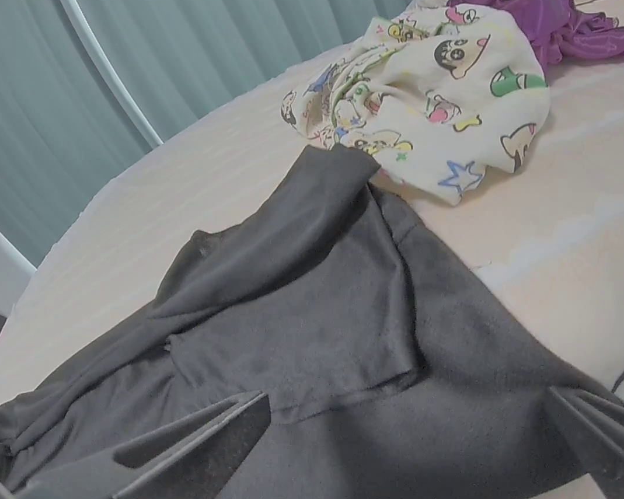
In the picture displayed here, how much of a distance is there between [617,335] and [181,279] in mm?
253

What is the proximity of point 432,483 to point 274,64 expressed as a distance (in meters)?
1.60

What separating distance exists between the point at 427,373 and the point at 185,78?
1663 mm

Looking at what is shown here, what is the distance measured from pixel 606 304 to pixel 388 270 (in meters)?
0.10

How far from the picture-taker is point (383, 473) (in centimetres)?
9.1

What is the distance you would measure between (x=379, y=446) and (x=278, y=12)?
1594 millimetres

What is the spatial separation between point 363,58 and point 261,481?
1.126 ft

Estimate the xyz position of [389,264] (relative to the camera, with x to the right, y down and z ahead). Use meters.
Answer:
(0.037, 0.008, 0.145)

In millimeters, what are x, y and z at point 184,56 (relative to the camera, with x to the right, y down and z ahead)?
(-652, -886, 1292)

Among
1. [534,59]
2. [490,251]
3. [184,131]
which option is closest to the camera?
[490,251]

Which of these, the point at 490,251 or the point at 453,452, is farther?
the point at 490,251

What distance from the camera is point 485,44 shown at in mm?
182

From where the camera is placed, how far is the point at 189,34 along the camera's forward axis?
123.0 cm

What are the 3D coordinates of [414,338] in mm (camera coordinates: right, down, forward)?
(40, 37, 116)

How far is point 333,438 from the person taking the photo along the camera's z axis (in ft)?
0.36

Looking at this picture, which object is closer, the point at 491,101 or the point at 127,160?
the point at 491,101

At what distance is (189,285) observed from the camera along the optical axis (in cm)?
19.8

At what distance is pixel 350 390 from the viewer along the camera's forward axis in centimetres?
11.8

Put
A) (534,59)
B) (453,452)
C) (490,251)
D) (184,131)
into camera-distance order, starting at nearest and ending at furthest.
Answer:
(453,452), (490,251), (534,59), (184,131)

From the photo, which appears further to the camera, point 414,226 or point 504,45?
point 504,45

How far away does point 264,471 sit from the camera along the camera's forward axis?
11.5 centimetres

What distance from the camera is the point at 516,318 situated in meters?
0.11

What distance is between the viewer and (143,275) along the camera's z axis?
1.130ft
